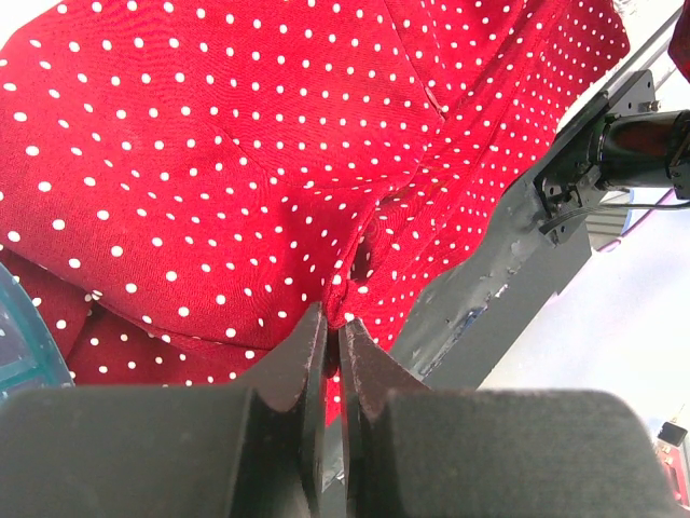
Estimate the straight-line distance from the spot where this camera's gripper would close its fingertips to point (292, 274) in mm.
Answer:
54

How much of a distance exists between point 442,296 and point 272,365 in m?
0.235

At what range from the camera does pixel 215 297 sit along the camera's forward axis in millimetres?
175

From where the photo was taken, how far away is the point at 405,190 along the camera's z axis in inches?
9.17

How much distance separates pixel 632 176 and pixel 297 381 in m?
0.392

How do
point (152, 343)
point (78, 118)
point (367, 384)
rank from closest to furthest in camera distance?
point (367, 384), point (78, 118), point (152, 343)

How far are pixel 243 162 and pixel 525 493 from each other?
184 millimetres

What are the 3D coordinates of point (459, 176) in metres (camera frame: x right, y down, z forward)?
(0.073, -0.051, 0.251)

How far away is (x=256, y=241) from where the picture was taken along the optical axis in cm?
19.6

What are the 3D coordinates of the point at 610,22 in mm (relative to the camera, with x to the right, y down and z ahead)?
(218, -191, 332)

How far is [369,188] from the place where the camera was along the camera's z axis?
0.216 m

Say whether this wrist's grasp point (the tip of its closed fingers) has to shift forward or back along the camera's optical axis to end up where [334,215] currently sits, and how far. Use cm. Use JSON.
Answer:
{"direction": "forward", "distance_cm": 5.4}

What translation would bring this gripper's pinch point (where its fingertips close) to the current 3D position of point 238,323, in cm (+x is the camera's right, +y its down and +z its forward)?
(-4.0, 0.8, 3.0)

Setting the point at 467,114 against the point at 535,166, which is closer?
the point at 467,114

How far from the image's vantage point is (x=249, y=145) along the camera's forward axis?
7.64 inches

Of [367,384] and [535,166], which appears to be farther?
[535,166]

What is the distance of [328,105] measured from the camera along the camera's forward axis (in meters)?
0.210

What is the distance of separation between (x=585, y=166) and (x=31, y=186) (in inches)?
15.64

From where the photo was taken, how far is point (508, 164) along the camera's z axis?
29.8 cm

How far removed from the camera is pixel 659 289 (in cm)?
52.0

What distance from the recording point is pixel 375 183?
220 millimetres

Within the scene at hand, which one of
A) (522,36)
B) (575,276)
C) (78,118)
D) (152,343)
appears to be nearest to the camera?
(78,118)

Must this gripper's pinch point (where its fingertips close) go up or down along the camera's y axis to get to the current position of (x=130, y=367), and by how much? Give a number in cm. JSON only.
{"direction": "down", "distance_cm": 2.6}

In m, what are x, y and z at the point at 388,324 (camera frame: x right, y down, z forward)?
(0.032, 0.038, 0.261)

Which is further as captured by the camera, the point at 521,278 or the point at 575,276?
the point at 575,276

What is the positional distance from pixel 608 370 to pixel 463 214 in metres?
0.344

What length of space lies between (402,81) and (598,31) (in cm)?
22.1
